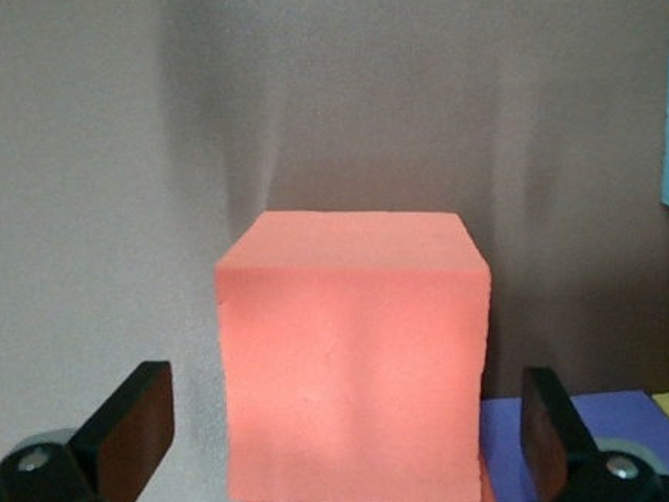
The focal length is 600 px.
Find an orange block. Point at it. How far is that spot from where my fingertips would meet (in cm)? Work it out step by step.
Where the fingertips would meet: at (348, 397), depth ≈ 16.4 cm
Orange block: at (352, 312), depth ≈ 13.0 cm
Ahead = object depth - fingertip depth = 13.0 - 16.4 = -3.4 cm
Right of the fingertips ≈ 0.3 cm
Down from the fingertips ≈ -3.2 cm
Distance = sqrt(ahead^2 + right^2 + down^2) = sqrt((-3.4)^2 + 0.3^2 + (-3.2)^2) = 4.7 cm
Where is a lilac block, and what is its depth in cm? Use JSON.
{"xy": [628, 415], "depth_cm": 18.8}
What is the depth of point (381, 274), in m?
0.129
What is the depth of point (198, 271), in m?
0.192
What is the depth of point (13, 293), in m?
0.192
